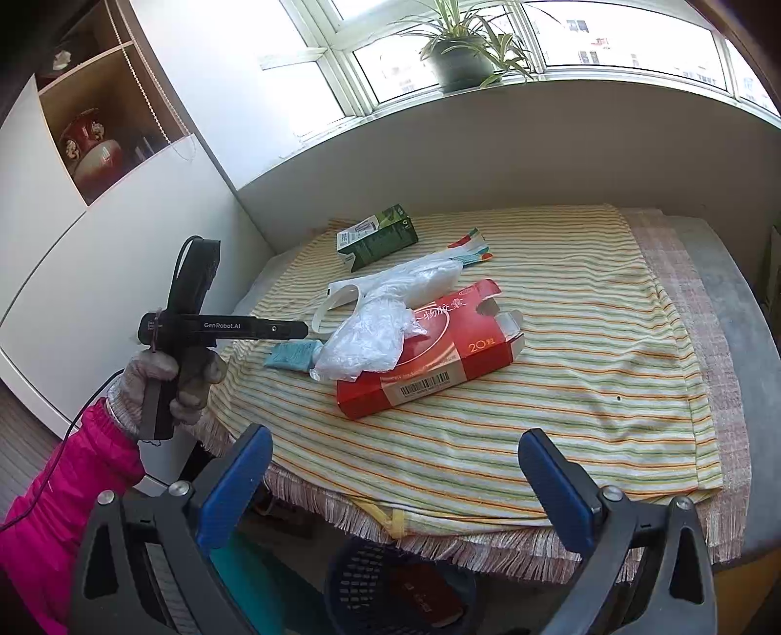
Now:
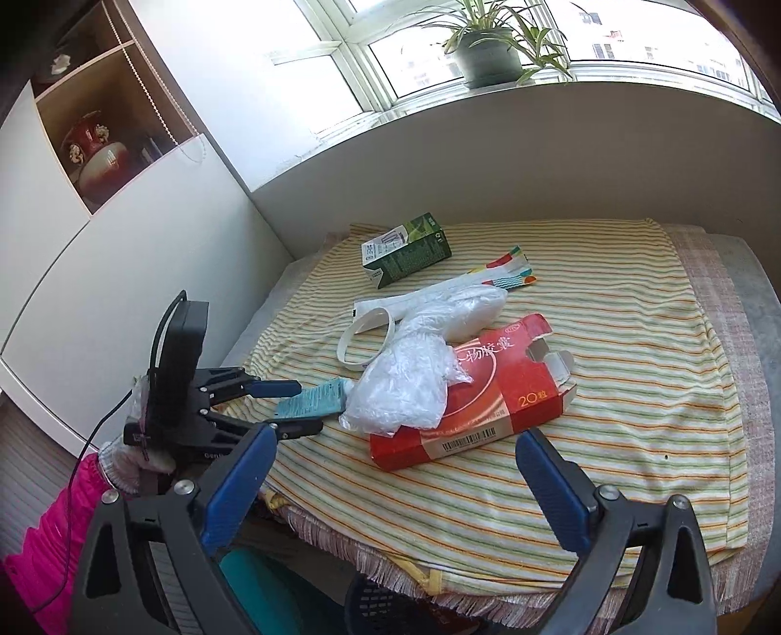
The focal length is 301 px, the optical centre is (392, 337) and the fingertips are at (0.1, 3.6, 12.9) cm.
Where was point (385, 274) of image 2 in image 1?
[358, 258]
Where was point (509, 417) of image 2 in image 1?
[460, 362]
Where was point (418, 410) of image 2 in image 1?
[378, 354]
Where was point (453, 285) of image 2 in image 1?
[416, 262]
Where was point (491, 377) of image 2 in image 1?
[444, 330]
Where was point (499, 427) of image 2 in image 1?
[452, 372]
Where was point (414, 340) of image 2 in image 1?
[378, 304]
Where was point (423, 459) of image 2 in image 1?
[385, 406]
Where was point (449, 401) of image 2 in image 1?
[406, 349]
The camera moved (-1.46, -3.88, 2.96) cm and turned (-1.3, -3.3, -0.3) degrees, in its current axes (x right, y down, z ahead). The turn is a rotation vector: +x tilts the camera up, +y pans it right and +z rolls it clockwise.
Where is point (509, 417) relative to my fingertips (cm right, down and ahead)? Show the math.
In image 1: (460, 362)
Lens distortion: too large to triangulate
Depth by eye ≈ 17.9 cm
Right of the camera ≈ 7.6 cm
Down from the camera ≈ 5.2 cm
From the fingertips = (right, down, depth) - fingertips = (7.6, 5.2, 17.9) - (0.1, 3.6, 12.9) = (7.5, 1.6, 5.0) cm
Is that point where the fingertips would close? no
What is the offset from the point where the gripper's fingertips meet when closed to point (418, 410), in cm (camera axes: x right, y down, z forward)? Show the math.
In image 1: (378, 354)
Lens distortion: small
Corrected for the turn = (378, 354) rotated by (1.3, 3.3, 0.3) degrees = (395, 347)
Shift in y = 347 - 410 = -63 px
Pixels from centre = 347 - 337 = 10 px
Depth = (focal length × move down - pixels from centre × move ahead) / shift = (301 × (-3.88) - 10 × 2.96) / (-63) = (-1167.88 - 29.6) / (-63) = -1197.48 / (-63) = 19.0 cm
Right of the camera = (x - centre x) × depth / focal length = (418 - 392) × 19.0 / 301 = 1.6 cm
Down from the camera = (y - centre y) × depth / focal length = (410 - 337) × 19.0 / 301 = 4.6 cm
From the fingertips = (right, down, depth) - fingertips = (1.6, 4.6, 19.0) - (0.1, 3.6, 12.9) = (1.5, 1.0, 6.1) cm
Is that point where the fingertips would close? no
